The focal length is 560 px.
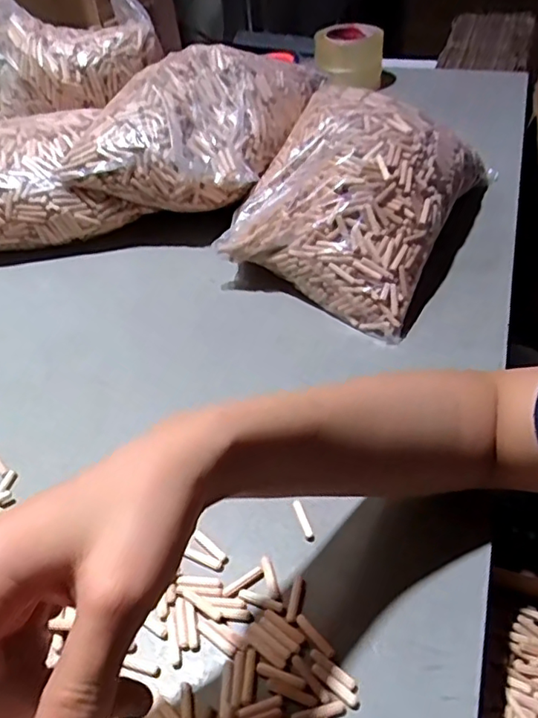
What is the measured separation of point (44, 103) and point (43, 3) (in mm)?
305

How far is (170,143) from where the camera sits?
591mm

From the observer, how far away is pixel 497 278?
1.876 feet

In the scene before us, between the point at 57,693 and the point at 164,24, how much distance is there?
124.1cm

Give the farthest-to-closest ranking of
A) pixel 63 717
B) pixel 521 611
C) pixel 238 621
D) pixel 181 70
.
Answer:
1. pixel 181 70
2. pixel 521 611
3. pixel 238 621
4. pixel 63 717

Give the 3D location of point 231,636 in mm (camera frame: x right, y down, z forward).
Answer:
(-22, 166, 338)

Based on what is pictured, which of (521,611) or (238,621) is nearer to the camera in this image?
(238,621)

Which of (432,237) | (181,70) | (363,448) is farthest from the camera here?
(181,70)

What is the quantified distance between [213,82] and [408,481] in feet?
1.718

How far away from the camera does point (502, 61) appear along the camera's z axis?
3.656 feet

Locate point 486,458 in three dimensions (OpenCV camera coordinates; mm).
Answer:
(132, 61, 344)

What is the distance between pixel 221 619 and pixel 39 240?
47.5cm

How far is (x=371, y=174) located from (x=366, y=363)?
182 mm

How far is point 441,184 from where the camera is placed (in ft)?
1.846

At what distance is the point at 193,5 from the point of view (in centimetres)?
232.0

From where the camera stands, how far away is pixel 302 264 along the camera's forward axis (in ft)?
1.742

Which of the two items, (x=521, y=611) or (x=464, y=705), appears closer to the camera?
(x=464, y=705)

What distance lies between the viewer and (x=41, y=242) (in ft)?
2.109

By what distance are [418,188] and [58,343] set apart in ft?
1.237

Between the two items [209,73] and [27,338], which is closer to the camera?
[27,338]

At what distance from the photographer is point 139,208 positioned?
2.078 feet

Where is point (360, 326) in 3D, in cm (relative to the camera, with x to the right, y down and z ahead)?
(8.5, -3.0, 52.5)

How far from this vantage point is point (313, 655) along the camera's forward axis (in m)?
0.327
